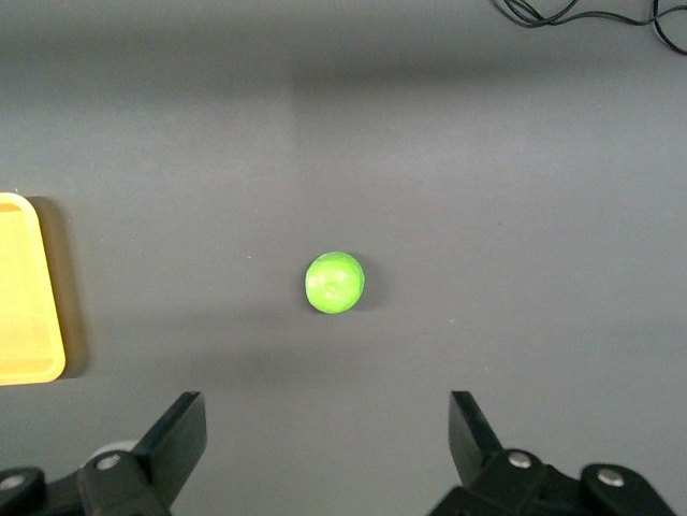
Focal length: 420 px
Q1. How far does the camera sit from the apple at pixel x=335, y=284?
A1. Roughly 499 mm from the viewpoint.

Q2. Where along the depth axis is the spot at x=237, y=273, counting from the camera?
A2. That's 579 mm.

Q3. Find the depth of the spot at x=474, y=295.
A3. Roughly 573 mm from the viewpoint.

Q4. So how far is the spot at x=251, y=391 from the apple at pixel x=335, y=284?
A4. Looks like 234 mm.

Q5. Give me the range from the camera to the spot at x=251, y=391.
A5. 608 mm, roughly.

